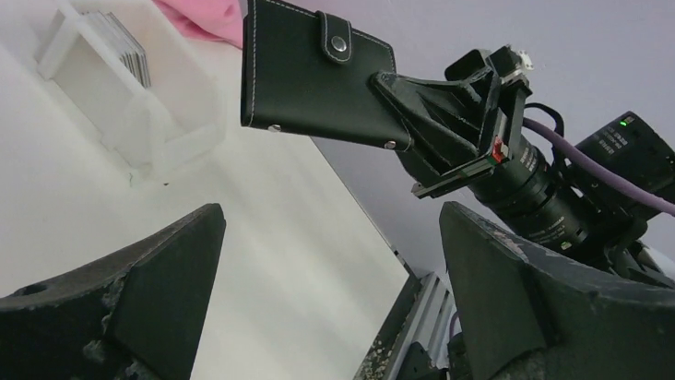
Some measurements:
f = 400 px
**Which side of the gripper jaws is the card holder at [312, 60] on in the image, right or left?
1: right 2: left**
2

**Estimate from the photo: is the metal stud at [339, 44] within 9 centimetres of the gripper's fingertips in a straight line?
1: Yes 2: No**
2

